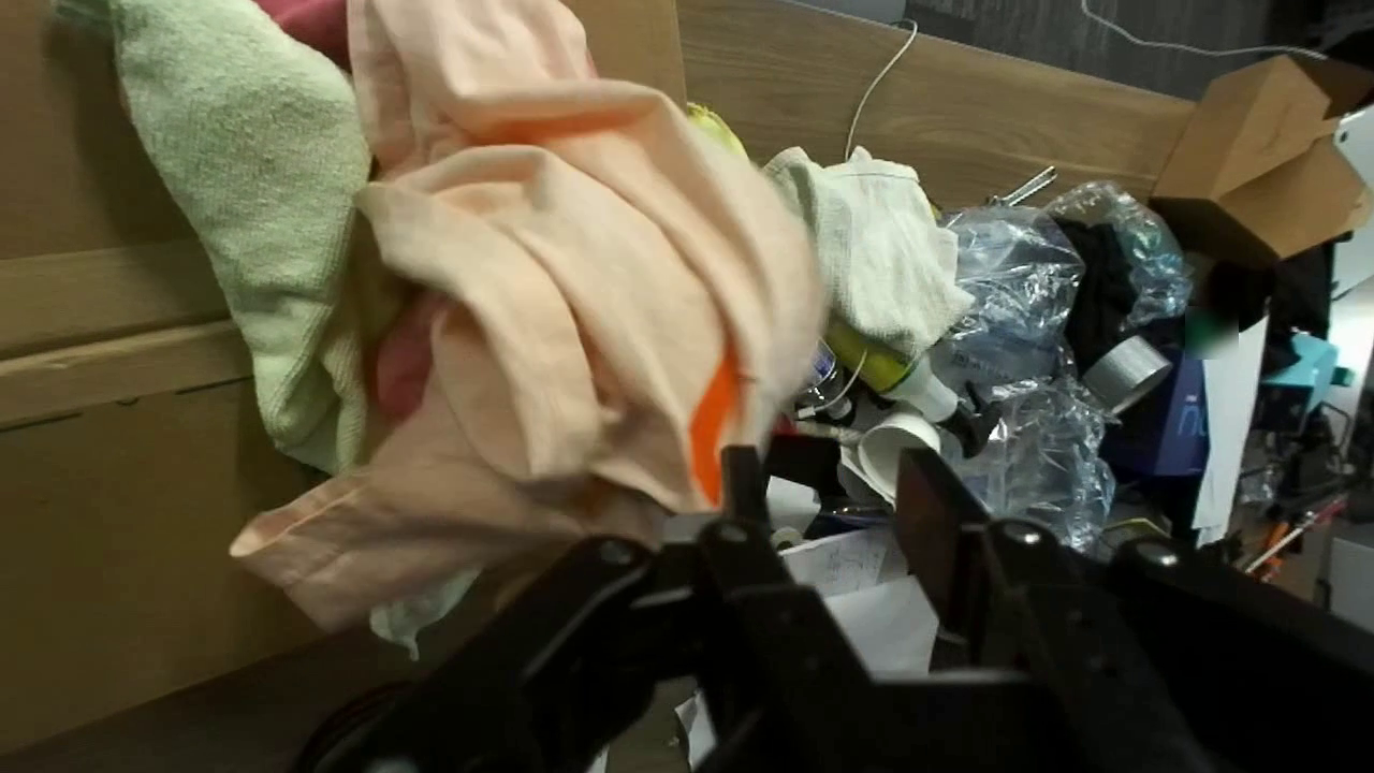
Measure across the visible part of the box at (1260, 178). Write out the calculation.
Physical size ≈ 27.5 cm
Opposite edges: (1259, 267), (1263, 62)
Size in the image = √((1263 − 1259)² + (267 − 62)²) = 205 px
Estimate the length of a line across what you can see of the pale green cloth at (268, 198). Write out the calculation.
Physical size ≈ 7.9 cm
Opposite edges: (199, 234), (367, 149)
Size in the image = √((367 − 199)² + (234 − 149)²) = 188 px
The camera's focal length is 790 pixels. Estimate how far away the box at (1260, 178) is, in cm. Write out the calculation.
Distance from the camera = focal length × physical size / size in the image = 790 × 27.5 / 205 = 106.0 cm
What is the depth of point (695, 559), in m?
0.128
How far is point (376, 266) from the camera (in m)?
0.365
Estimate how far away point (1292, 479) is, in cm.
138.9
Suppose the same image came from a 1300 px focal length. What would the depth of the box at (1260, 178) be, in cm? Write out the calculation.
Distance from the camera = focal length × physical size / size in the image = 1300 × 27.5 / 205 = 174.4 cm
